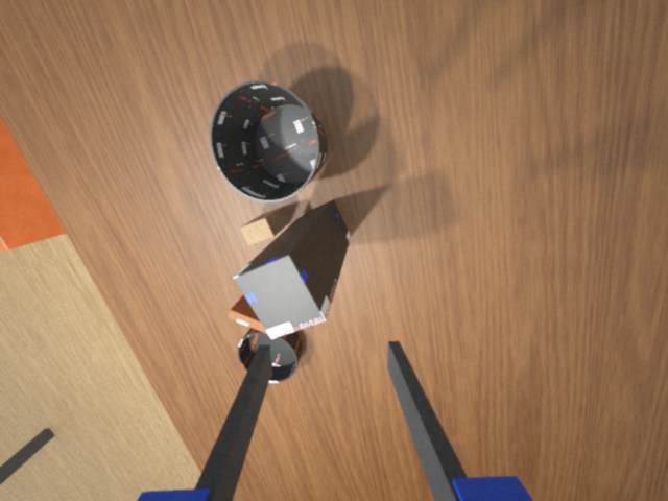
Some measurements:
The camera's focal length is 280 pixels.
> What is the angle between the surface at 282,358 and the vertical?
90 deg
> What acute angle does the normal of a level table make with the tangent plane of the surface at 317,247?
0 deg
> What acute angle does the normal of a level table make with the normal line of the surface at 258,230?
0 deg
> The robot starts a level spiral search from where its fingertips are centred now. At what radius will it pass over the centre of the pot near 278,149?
14 cm
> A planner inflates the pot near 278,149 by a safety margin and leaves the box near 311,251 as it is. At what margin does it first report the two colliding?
3 cm
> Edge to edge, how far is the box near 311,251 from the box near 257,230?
2 cm
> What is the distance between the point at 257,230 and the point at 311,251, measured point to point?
14 cm
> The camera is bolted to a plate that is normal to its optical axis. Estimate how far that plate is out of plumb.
68 deg
